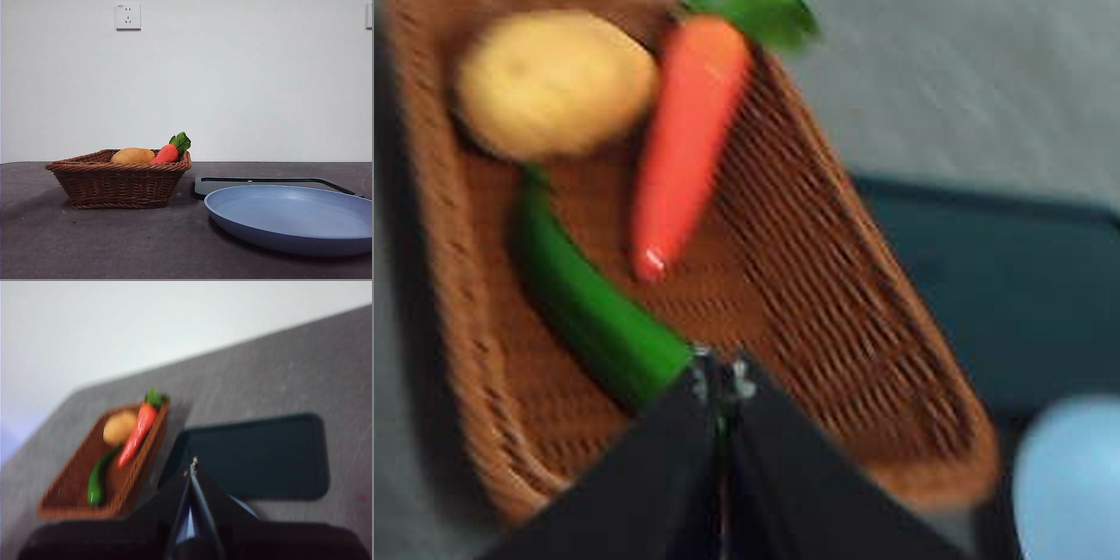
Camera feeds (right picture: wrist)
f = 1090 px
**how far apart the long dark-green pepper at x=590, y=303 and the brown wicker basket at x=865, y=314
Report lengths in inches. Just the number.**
4.5

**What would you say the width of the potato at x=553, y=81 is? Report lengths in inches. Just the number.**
2.5

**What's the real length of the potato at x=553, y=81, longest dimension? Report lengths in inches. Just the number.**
3.6

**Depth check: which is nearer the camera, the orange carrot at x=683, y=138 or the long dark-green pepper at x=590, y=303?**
long dark-green pepper

